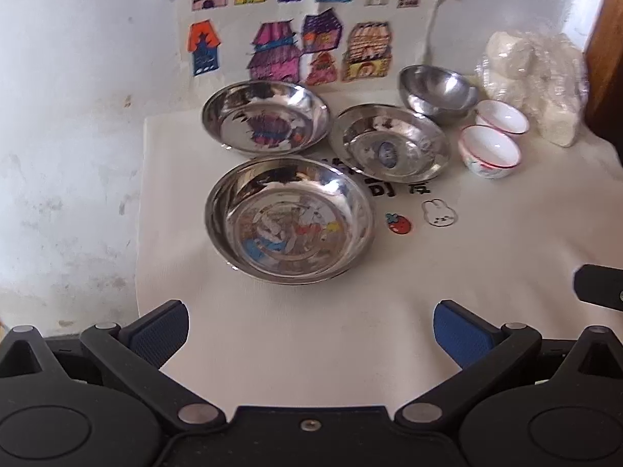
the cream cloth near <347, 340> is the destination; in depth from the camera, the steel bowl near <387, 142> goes closer
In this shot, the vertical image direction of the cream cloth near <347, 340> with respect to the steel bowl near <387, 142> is down.
